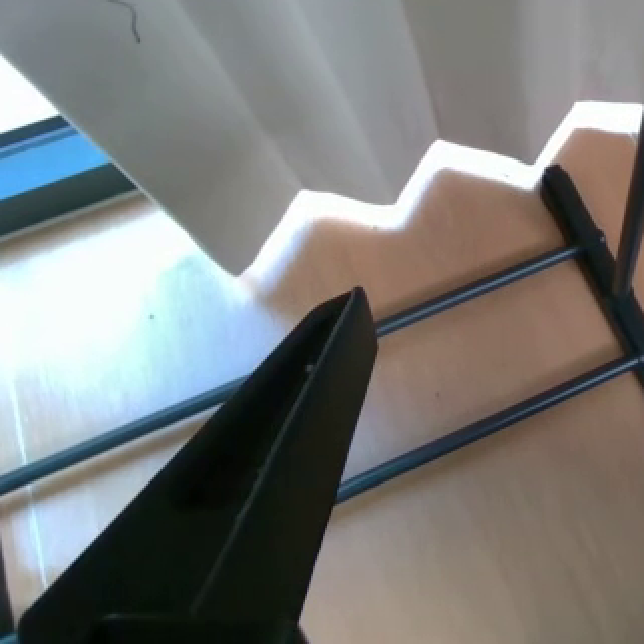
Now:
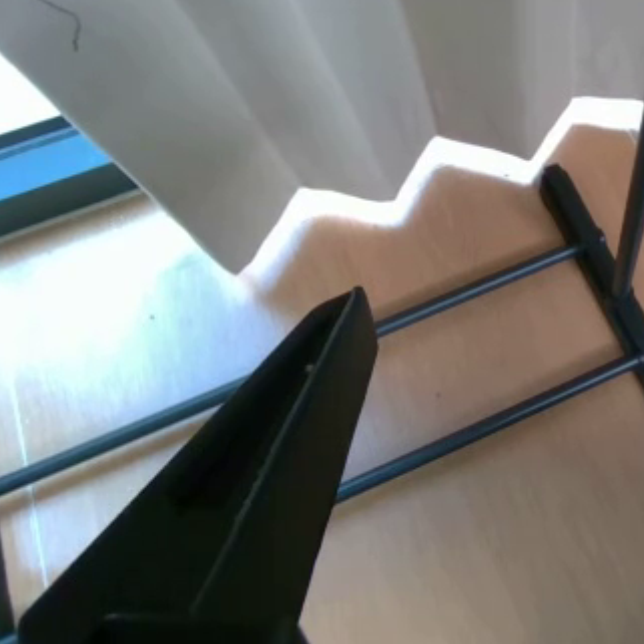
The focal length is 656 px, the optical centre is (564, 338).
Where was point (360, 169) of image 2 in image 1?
[361, 171]
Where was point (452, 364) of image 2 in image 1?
[452, 364]
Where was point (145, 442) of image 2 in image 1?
[144, 441]
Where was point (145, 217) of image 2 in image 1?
[145, 217]
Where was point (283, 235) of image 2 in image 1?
[284, 237]
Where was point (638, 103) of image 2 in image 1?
[640, 106]
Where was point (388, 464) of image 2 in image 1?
[387, 464]
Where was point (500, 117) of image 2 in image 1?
[502, 121]
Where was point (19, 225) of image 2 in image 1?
[19, 225]
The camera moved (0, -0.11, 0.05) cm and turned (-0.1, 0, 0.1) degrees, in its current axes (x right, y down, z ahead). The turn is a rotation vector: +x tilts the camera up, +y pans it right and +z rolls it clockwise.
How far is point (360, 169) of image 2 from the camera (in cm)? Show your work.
In image 1: (361, 171)
Lens distortion: small
Corrected for the turn = (361, 171) rotated by (0.1, 0, -0.1) degrees = (361, 170)
Disparity in x = 361 - 360 = 1 px, too small to triangulate
Estimated depth ≈ 76.2 cm
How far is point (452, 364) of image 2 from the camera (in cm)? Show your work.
In image 1: (452, 364)
Lens distortion: small
Corrected for the turn = (452, 364) rotated by (0.1, 0, -0.1) degrees = (452, 363)
Disparity in y = 363 - 364 = -1 px, too small to triangulate
Estimated depth ≈ 79.2 cm
